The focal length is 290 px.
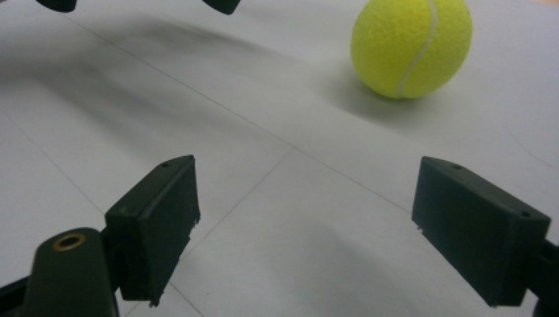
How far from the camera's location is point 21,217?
138 millimetres

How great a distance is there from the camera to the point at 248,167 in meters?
0.16

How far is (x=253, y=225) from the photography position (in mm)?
136

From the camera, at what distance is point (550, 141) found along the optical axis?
0.17m

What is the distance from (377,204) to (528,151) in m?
0.10

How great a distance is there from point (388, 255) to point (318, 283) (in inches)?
1.33

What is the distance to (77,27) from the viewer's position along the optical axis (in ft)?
0.85

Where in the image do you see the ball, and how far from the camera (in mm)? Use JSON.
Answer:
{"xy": [413, 45], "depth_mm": 148}

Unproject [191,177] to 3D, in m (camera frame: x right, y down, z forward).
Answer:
(-0.029, 0.006, 0.096)

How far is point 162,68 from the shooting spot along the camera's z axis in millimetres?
217

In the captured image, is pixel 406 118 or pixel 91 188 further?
pixel 406 118

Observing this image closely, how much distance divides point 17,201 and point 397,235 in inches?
7.38

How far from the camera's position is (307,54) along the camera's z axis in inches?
8.98

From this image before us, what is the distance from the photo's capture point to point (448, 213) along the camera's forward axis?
69 millimetres

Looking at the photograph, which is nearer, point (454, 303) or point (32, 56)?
point (454, 303)

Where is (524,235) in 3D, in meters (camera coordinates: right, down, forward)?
(0.046, 0.014, 0.053)

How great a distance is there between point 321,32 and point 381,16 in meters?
0.10

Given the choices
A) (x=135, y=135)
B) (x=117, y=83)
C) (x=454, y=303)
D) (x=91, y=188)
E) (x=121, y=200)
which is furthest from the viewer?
(x=117, y=83)
